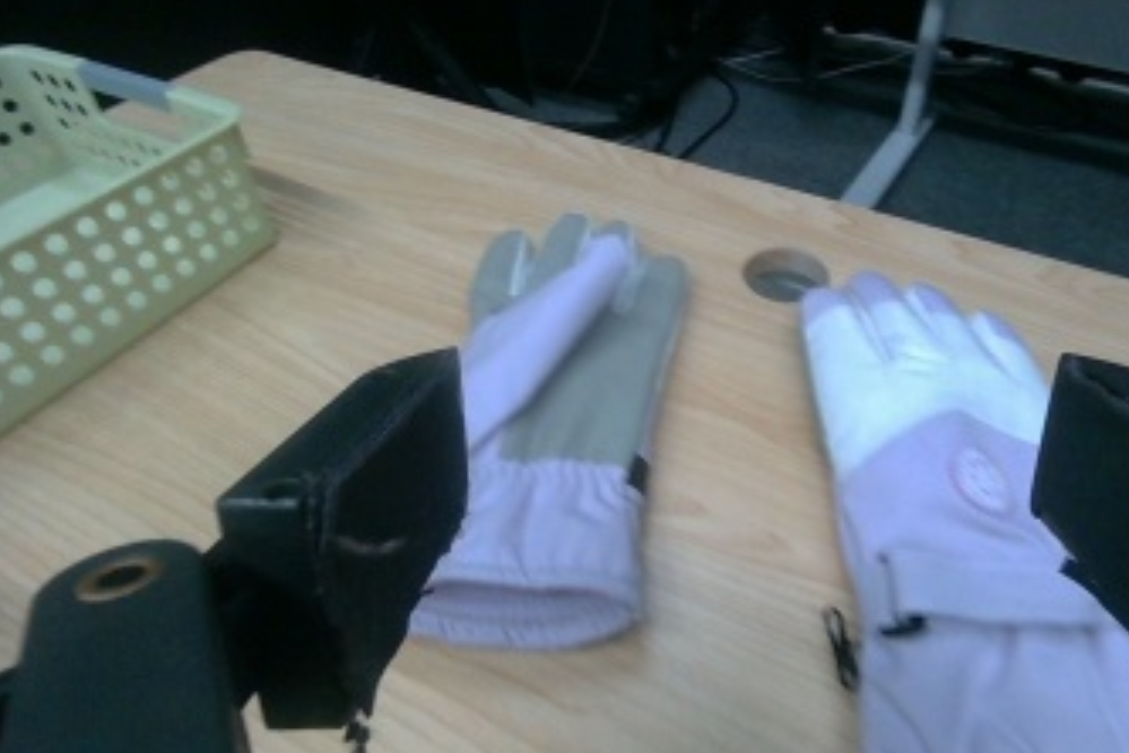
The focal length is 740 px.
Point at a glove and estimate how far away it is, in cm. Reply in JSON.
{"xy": [574, 303], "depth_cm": 33.8}
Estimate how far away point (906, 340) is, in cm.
33.4
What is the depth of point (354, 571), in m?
0.067
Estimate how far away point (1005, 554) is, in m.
0.265
